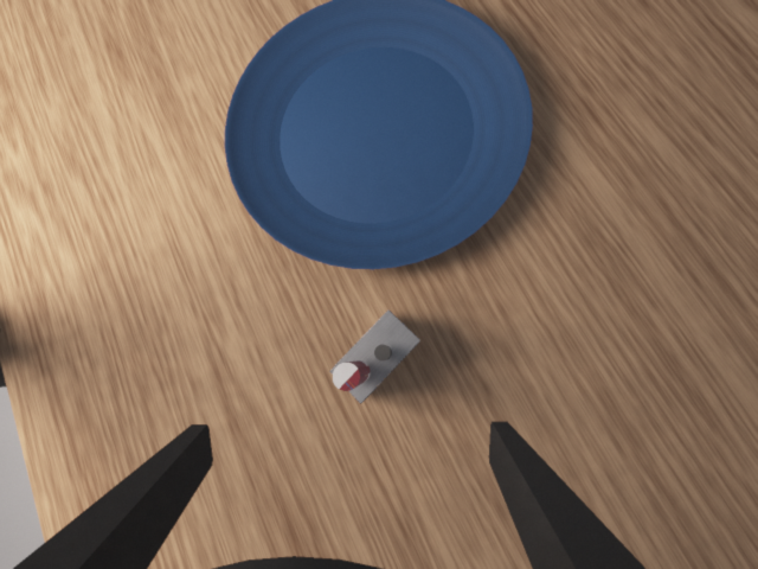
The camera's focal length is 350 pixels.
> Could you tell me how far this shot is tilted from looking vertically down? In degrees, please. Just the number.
12
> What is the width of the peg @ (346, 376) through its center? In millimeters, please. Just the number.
16
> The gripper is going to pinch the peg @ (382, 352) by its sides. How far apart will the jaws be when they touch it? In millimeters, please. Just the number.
11
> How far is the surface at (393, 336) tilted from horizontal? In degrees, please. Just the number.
0
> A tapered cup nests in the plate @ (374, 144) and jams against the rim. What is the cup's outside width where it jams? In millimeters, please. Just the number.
272
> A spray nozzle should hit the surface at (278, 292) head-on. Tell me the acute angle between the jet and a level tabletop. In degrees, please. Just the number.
90
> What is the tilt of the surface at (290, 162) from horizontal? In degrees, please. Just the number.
0
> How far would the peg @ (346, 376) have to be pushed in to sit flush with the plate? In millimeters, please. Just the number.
50
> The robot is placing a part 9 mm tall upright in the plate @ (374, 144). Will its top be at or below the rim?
Yes
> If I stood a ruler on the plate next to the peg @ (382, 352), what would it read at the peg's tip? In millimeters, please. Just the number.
19
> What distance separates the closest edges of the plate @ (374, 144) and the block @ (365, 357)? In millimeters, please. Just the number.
35
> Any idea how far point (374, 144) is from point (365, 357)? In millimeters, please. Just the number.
196
